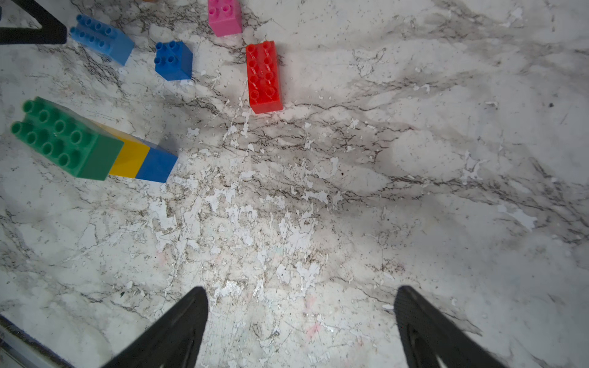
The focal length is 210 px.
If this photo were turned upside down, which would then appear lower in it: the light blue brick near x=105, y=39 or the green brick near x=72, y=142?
the light blue brick
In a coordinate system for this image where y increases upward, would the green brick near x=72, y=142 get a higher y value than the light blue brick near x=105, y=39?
no
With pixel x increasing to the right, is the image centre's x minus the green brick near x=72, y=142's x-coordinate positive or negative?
positive
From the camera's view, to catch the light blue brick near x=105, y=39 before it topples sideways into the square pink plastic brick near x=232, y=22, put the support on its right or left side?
right
